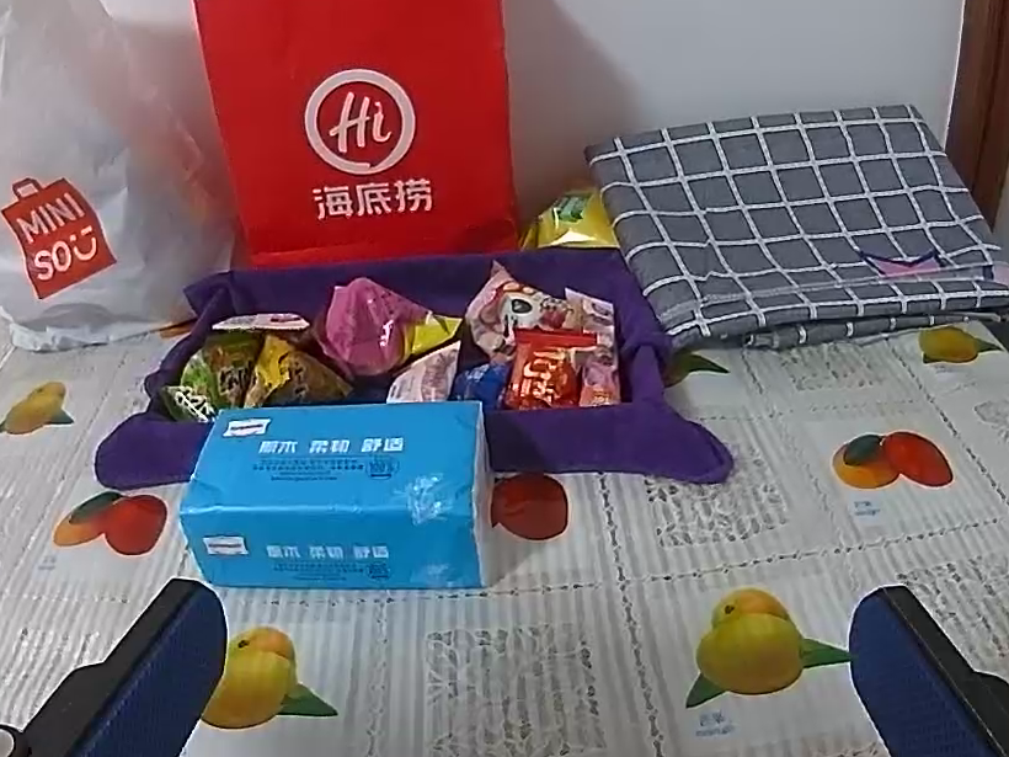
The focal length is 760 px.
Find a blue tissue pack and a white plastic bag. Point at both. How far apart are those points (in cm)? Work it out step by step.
Blue tissue pack: pixel (350, 494), depth ≈ 35.4 cm
White plastic bag: pixel (83, 227), depth ≈ 52.6 cm
Gap in the image plane ≈ 32.9 cm
Depth gap = 52.6 - 35.4 = 17.2 cm
Distance = sqrt(gap in the image plane^2 + depth gap^2) = sqrt(32.9^2 + 17.2^2) = 37.1 cm
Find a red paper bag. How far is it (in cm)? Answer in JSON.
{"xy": [356, 83], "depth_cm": 51.8}
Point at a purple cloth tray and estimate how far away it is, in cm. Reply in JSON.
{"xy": [636, 438], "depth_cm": 43.4}
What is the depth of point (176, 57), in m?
0.581
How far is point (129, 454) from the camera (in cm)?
43.4
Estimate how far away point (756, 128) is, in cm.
64.2
